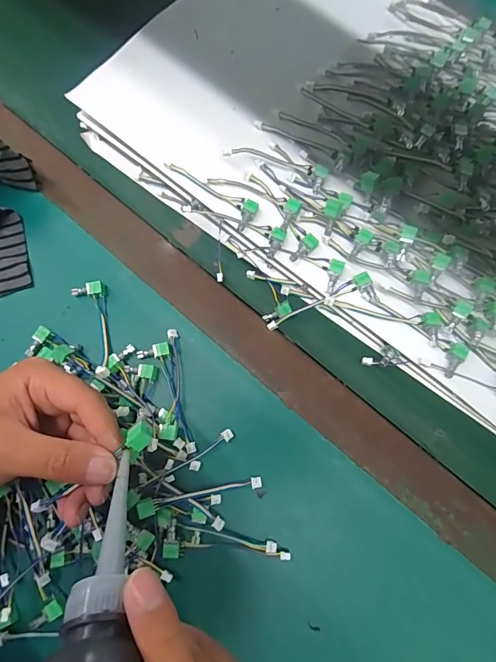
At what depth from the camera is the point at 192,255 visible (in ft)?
1.252

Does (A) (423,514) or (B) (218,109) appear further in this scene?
(B) (218,109)

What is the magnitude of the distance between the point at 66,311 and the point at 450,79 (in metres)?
0.427

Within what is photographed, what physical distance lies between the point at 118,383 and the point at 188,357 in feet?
0.202

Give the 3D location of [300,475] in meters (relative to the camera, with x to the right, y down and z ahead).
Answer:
(0.042, 0.117, 0.305)

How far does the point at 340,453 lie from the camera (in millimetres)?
308

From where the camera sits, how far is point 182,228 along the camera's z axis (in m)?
0.392

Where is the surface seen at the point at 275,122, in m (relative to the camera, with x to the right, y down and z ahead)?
(0.026, -0.195, 0.359)

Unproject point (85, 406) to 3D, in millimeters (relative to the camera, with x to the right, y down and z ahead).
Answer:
(-99, 46, 233)

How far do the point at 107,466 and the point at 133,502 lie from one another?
0.249 ft

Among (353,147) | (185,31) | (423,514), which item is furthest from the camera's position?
(185,31)

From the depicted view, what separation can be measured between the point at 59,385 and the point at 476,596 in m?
0.332

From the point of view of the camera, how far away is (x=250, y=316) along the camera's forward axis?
347 millimetres

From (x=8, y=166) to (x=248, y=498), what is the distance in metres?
0.364

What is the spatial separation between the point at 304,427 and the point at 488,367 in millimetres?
161

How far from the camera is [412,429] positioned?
0.332 m

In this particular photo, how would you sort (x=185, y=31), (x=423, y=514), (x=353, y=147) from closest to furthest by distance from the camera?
(x=423, y=514) → (x=353, y=147) → (x=185, y=31)

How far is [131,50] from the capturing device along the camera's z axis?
38.7 cm

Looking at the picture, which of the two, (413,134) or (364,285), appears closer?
(364,285)

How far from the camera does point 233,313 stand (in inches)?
13.74

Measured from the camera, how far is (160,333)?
337 mm

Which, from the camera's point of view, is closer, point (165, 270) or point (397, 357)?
point (397, 357)

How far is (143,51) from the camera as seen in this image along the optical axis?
386 millimetres
